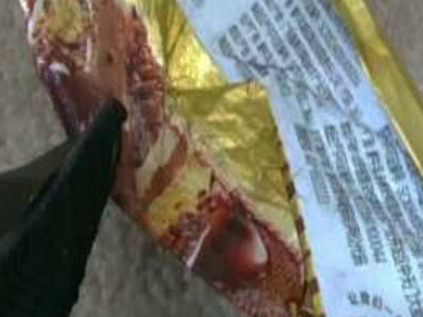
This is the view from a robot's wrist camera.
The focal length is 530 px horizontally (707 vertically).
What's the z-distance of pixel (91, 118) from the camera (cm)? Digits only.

12.8

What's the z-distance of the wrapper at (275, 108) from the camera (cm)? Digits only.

12.0

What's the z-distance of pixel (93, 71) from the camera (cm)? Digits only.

13.0

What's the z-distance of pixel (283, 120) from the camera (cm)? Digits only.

11.9

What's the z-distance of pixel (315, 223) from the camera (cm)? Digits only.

10.9

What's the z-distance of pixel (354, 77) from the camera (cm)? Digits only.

12.1

